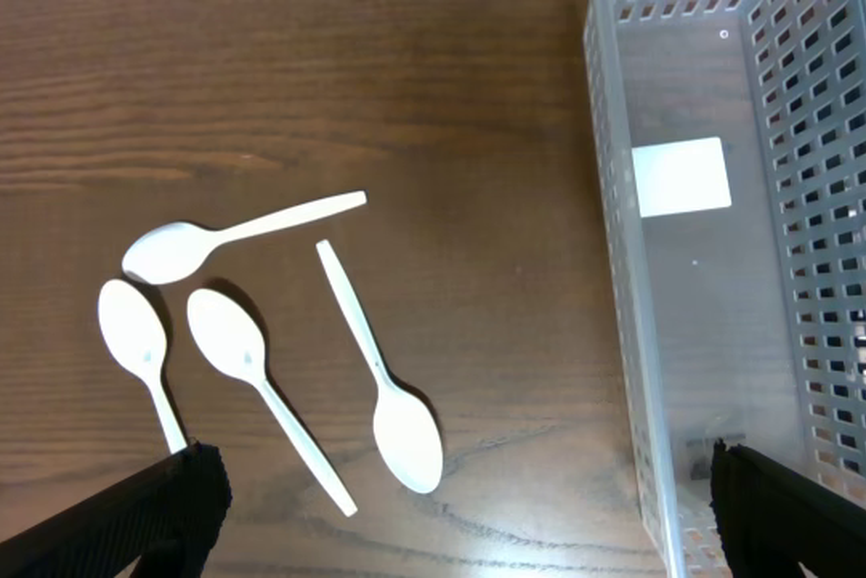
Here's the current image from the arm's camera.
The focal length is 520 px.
Seen from the wrist camera, the white spoon at x=225, y=329 is offset from the fingertips by 149 millimeters left.
The distance between the lens and the white spoon at x=225, y=329 is 327 millimeters.
